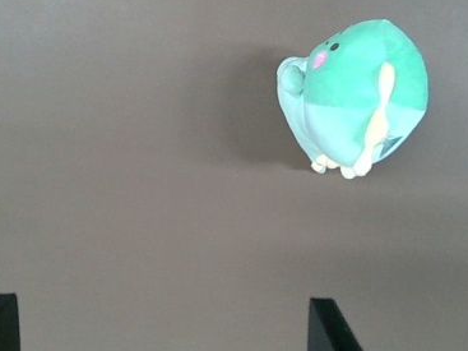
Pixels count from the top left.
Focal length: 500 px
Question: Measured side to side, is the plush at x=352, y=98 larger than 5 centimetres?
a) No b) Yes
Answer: b

